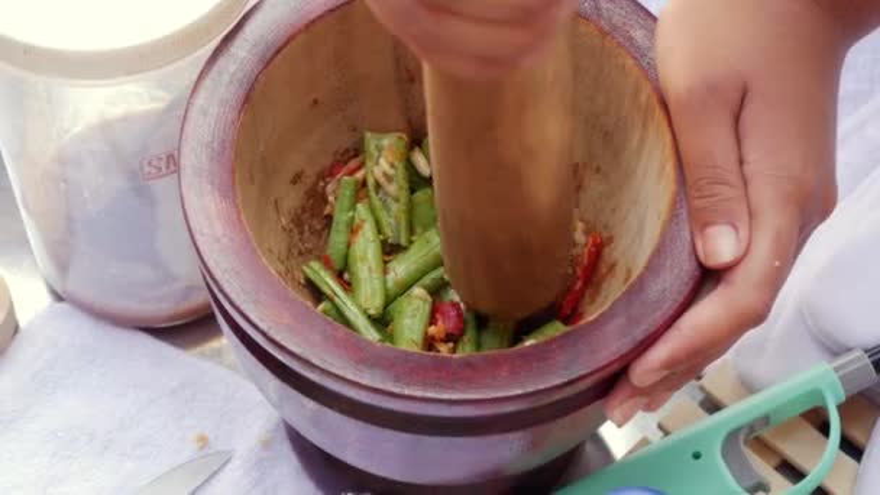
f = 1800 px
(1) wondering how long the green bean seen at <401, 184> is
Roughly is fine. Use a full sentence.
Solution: End to end, the green bean seen at <401, 184> spans about 5 centimetres.
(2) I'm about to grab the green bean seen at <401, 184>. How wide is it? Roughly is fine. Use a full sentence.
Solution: To fit around the green bean seen at <401, 184>, the fingers should spread 2 centimetres.
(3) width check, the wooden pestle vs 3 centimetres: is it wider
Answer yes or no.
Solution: Yes
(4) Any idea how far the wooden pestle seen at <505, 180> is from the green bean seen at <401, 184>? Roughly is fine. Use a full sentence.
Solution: The real-world distance between the wooden pestle seen at <505, 180> and the green bean seen at <401, 184> is approximately 11 centimetres.
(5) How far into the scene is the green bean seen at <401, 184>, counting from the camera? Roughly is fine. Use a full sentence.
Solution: From where the picture was taken, the green bean seen at <401, 184> is about 80 centimetres away.
